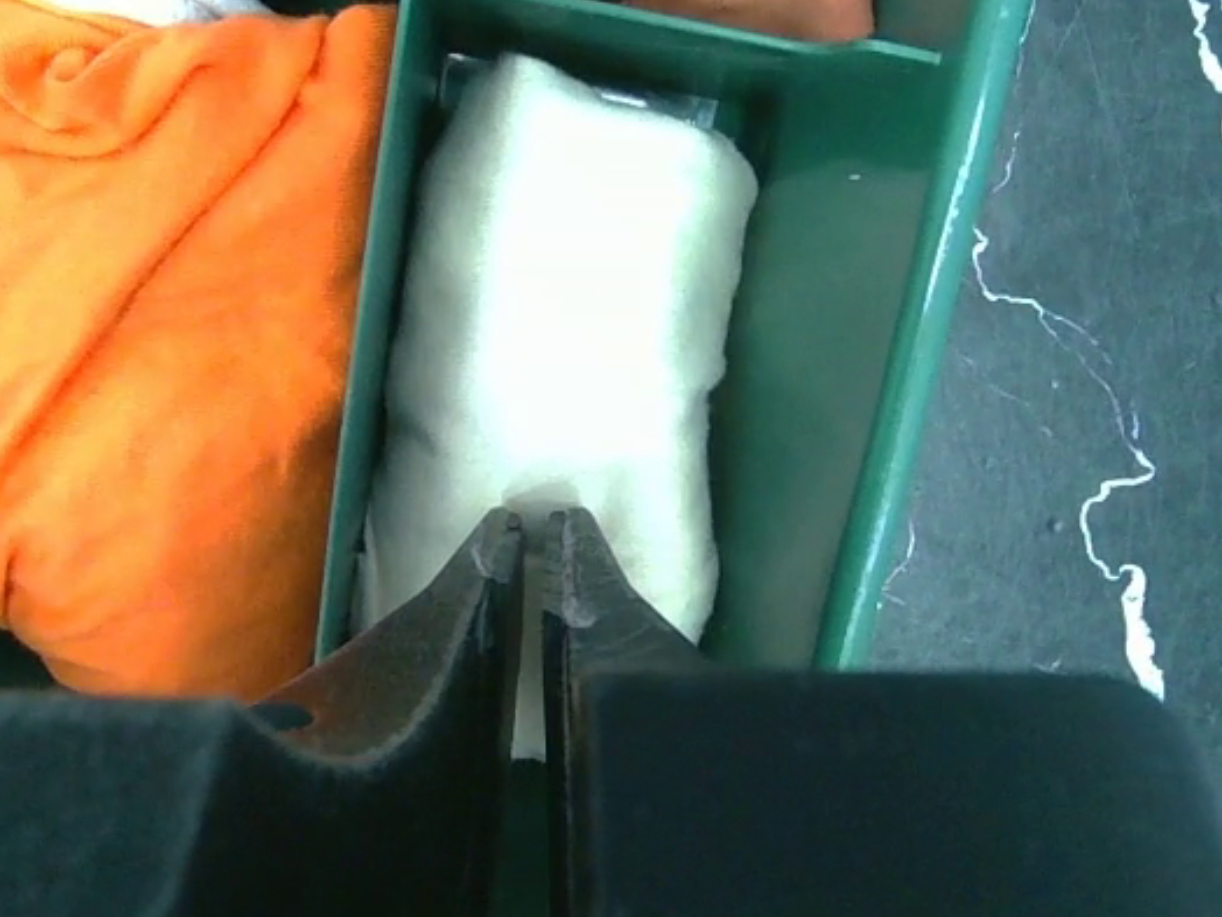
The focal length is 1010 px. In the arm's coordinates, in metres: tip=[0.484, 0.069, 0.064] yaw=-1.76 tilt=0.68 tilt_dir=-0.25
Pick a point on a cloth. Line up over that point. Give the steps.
Cloth: at (134, 155)
Spot straight below the gripper: (528, 452)
Error right in the picture: about -0.046 m
Error up in the picture: about 0.052 m
Picture right, in the arm's axes = (cos(yaw), sin(yaw)) = (cos(-1.76), sin(-1.76)) = (-0.188, -0.982)
Picture up, in the arm's axes = (-sin(yaw), cos(yaw)) = (0.982, -0.188)
Move = error right * picture right + error up * picture up = -0.046 * (-0.188, -0.982) + 0.052 * (0.982, -0.188) = (0.060, 0.035) m
New position = tip + move = (0.484, 0.069) + (0.060, 0.035) = (0.544, 0.104) m
Length of the move = sqrt(0.060^2 + 0.035^2) = 0.069 m
Lined up already (within 0.02 m)? 0.069 >= 0.02, so no
